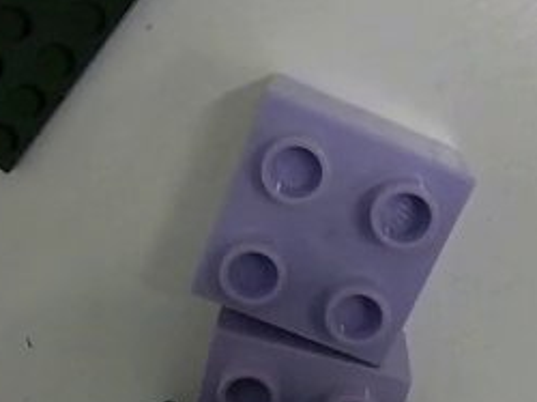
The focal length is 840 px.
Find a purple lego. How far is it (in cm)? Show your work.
Position in the image: (342, 207)
Endpoints: (233, 183), (432, 263)
Apparent size = sqrt((432 - 233)**2 + (263 - 183)**2) = 214 px
Real size ~ 3.0 cm
Distance = focal length * real size / apparent size = 840 * 3.0 / 214 = 11.8 cm
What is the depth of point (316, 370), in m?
0.128
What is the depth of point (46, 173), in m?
0.136
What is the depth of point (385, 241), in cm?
11.7
